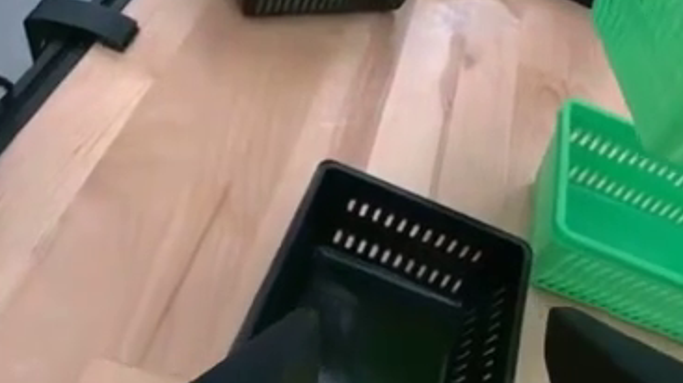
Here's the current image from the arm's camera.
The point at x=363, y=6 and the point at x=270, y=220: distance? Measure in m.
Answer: 0.205 meters
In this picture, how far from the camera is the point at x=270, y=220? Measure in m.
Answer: 0.332 meters
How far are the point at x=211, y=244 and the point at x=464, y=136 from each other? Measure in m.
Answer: 0.190 meters
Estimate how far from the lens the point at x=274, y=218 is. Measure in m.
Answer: 0.334 meters
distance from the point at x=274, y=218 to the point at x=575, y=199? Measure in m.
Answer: 0.199 meters
